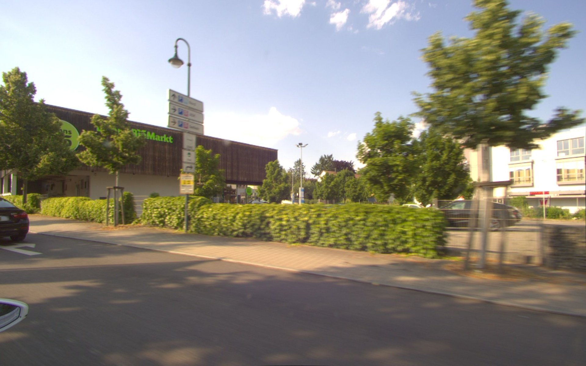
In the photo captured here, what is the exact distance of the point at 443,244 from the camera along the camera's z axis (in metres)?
6.85

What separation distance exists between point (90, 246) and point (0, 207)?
2.58 meters

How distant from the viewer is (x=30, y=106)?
20.4 metres

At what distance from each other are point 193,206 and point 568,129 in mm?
10169

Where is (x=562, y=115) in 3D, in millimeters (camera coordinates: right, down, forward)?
(4910, -1279, 5471)

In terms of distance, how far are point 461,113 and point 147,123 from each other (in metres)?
34.6

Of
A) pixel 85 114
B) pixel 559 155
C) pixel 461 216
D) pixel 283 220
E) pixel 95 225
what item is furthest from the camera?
pixel 559 155

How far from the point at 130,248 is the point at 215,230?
2.65 meters

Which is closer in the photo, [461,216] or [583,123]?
[583,123]

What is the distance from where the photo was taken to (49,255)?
718 cm

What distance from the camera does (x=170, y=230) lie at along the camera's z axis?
1130cm

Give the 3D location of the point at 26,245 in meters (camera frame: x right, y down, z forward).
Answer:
(-7.45, 1.54, 8.36)

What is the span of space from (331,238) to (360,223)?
90cm

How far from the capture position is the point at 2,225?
8166 millimetres

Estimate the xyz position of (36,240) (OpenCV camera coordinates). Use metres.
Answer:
(-7.97, 1.56, 9.31)

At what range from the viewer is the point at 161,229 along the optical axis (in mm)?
11375

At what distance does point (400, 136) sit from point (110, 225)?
13.0 metres

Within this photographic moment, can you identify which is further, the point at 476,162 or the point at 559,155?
the point at 476,162

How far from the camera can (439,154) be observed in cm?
2010

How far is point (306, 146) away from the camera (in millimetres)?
37032

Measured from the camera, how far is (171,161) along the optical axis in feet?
117

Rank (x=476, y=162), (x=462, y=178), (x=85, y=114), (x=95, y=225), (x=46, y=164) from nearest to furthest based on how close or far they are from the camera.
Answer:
(x=95, y=225)
(x=46, y=164)
(x=462, y=178)
(x=85, y=114)
(x=476, y=162)

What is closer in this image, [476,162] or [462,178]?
[462,178]
